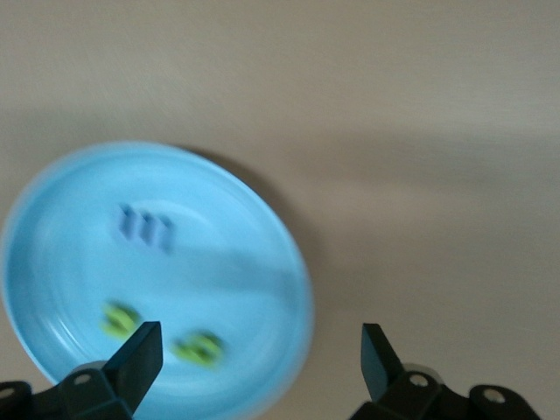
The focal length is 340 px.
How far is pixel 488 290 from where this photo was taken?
0.755 ft

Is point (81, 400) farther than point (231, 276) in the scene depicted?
No

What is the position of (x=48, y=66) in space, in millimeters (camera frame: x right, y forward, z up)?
(-146, 210, 92)

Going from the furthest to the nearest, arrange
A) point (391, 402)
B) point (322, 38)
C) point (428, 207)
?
point (428, 207)
point (322, 38)
point (391, 402)

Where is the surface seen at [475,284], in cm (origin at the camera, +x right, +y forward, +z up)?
(13.1, 23.0, -4.8)

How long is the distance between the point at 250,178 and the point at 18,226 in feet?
0.484

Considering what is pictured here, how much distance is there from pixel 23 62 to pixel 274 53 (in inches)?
6.19

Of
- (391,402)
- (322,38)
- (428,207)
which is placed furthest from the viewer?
(428,207)

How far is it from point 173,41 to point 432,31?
0.500ft

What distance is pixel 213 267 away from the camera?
0.753 ft

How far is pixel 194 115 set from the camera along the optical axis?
0.696 feet

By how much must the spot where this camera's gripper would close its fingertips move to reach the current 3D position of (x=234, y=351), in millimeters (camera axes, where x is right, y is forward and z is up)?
(-24, 77, -36)

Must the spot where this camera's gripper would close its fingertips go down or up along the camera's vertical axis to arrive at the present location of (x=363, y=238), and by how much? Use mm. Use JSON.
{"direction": "up", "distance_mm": 46}

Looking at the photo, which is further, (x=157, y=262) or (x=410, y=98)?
(x=157, y=262)

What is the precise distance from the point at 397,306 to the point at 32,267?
0.251m

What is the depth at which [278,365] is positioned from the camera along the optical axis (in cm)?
22.5

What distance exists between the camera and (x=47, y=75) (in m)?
0.211

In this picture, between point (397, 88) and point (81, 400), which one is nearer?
point (81, 400)

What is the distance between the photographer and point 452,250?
22.4 cm

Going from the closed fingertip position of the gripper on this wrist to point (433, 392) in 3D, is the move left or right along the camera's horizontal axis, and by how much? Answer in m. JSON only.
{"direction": "right", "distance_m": 0.055}

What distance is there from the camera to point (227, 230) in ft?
0.728

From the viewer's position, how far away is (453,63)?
0.198m

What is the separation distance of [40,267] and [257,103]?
18.4 centimetres

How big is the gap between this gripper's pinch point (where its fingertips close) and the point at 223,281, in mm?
75

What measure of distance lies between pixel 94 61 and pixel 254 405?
24.4 centimetres

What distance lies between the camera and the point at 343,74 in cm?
20.2

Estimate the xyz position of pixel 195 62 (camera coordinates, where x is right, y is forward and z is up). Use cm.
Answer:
(-5.3, 20.5, 9.2)
